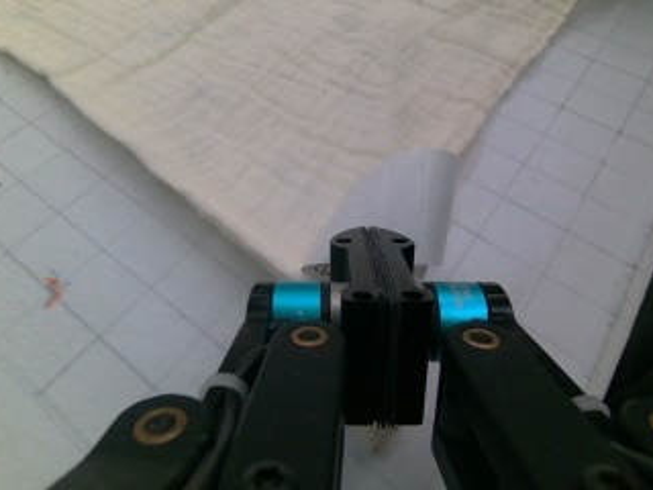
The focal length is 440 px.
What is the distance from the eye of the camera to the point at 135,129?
172mm

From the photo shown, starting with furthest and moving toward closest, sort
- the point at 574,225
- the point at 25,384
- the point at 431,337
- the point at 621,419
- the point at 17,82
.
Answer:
the point at 17,82
the point at 574,225
the point at 25,384
the point at 431,337
the point at 621,419

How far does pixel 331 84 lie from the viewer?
189 millimetres

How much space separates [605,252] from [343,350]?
11.6 cm

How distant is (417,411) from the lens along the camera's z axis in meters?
0.081

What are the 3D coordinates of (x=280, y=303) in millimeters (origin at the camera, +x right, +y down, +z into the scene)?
(-9, 11, 85)

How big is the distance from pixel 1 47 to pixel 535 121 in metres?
0.240

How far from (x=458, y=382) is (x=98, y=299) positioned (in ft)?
0.360

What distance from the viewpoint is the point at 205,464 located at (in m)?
0.052

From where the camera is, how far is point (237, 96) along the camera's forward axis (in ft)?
0.604

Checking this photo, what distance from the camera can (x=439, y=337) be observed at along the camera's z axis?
8.1cm

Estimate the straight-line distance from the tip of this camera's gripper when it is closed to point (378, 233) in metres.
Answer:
0.010

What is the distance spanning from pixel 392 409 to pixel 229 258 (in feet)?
0.254

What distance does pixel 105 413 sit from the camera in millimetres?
113

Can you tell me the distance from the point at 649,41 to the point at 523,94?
0.083m

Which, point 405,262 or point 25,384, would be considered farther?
point 25,384

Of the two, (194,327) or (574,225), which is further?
(574,225)

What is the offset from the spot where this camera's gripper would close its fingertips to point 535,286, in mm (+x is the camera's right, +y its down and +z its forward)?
(55, 7, 23)

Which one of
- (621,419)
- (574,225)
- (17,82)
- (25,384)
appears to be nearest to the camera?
(621,419)

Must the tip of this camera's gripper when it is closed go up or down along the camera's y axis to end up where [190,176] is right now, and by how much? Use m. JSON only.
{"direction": "up", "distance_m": 0.031}

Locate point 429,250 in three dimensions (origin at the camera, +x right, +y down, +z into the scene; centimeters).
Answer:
(3.2, 0.2, 13.6)

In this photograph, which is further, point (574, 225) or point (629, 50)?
point (629, 50)

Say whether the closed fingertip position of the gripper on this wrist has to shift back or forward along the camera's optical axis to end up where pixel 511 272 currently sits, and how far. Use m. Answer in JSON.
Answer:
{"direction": "forward", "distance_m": 0.026}

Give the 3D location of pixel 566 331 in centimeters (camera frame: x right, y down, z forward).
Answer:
(6.9, 2.5, 12.8)

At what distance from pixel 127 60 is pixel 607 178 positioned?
20.5cm

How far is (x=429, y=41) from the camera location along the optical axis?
20.8 cm

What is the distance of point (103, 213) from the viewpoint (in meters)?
0.149
